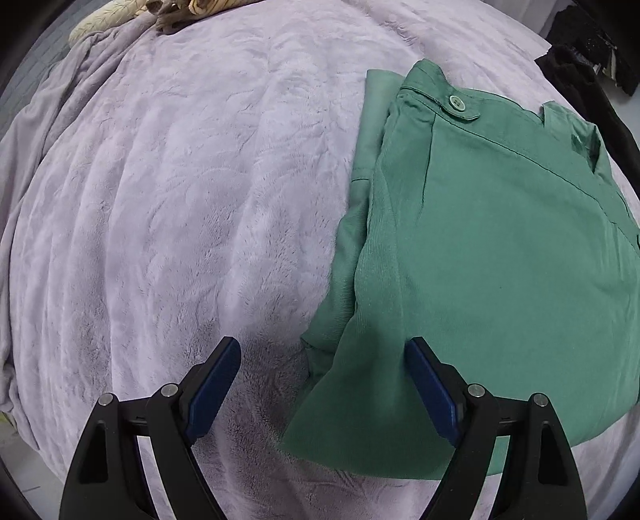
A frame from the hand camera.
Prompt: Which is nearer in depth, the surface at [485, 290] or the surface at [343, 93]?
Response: surface at [485, 290]

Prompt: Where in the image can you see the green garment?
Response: [487, 248]

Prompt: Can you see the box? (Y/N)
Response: N

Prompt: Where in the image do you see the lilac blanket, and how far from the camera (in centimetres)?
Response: [180, 199], 15 cm

